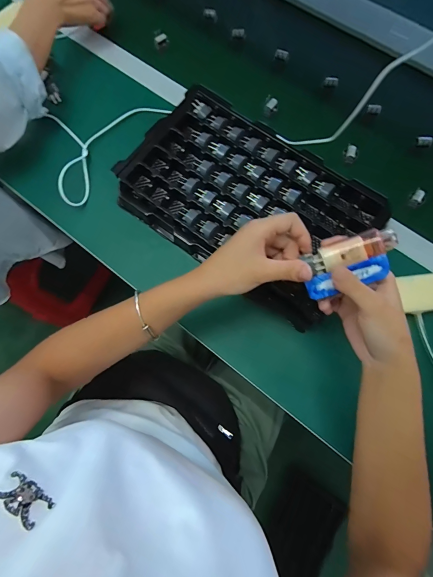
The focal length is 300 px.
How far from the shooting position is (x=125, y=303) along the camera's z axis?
35.2 cm

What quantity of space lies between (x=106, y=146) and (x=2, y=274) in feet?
1.33

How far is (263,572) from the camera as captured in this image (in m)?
0.24

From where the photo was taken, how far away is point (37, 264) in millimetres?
738

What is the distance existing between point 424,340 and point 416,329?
0.058ft

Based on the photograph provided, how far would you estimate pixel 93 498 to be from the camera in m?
0.21

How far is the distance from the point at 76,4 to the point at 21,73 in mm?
161

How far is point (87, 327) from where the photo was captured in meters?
0.35

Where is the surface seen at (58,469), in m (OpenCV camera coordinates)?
(-0.110, 0.126, 0.212)

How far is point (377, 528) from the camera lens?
31.4 cm

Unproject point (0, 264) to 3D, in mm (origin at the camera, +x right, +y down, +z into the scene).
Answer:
(-470, -53, 659)

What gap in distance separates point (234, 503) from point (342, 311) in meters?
0.23

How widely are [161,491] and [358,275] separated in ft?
0.85

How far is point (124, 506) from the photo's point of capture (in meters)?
0.21

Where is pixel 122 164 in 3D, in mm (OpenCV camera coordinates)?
(-136, -179, 438)

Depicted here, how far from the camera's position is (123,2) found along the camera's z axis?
59.4cm

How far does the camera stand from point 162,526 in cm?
21.9

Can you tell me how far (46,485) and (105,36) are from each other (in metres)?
0.74

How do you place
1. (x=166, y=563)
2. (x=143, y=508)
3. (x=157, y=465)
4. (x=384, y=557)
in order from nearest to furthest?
(x=166, y=563) < (x=143, y=508) < (x=157, y=465) < (x=384, y=557)

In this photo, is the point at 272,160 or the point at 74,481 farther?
the point at 272,160

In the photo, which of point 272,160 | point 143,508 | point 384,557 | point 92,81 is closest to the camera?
point 143,508

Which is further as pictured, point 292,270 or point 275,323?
point 275,323

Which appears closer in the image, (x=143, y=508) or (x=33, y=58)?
(x=143, y=508)
